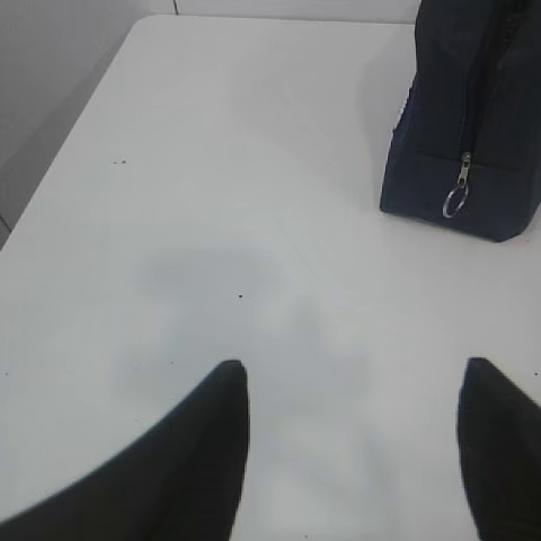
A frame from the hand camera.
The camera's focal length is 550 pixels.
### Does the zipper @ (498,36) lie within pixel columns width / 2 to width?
Yes.

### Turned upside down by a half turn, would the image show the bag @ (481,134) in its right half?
No.

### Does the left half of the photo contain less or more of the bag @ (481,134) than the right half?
Less.

